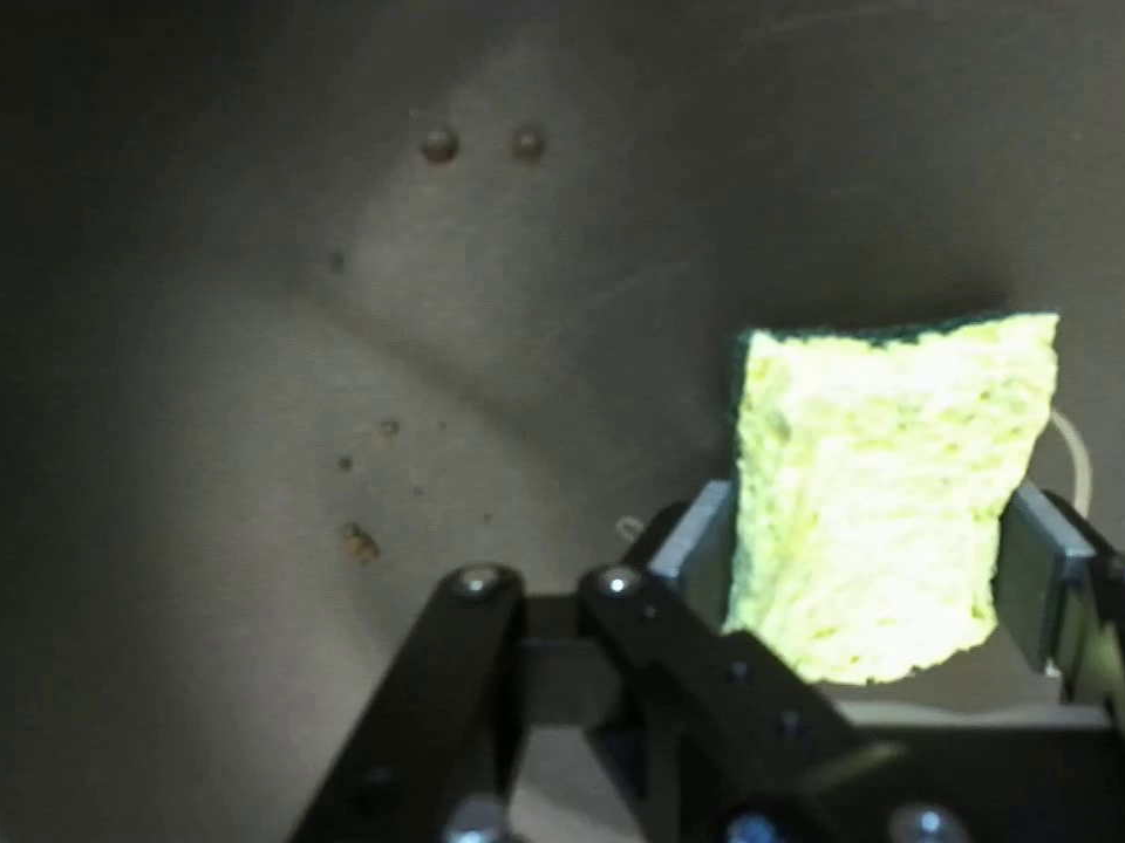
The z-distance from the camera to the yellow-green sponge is 14.2 cm.
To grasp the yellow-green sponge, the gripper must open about 4.6 cm.
